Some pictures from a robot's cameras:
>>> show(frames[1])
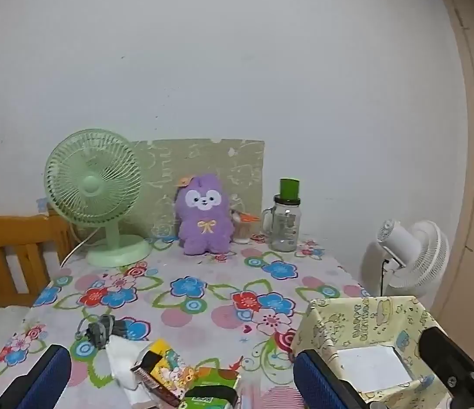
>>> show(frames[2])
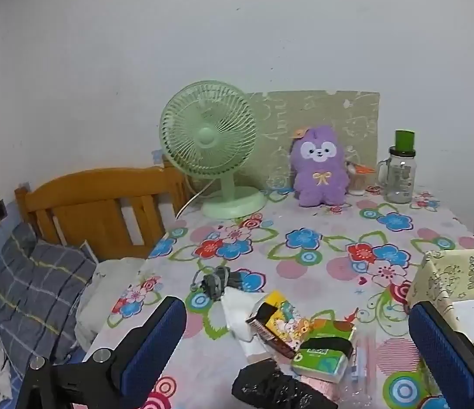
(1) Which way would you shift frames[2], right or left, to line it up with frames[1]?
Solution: left
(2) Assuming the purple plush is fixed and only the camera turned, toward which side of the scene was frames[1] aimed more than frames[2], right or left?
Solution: right
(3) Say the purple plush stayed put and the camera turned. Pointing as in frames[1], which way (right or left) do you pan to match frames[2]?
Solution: left
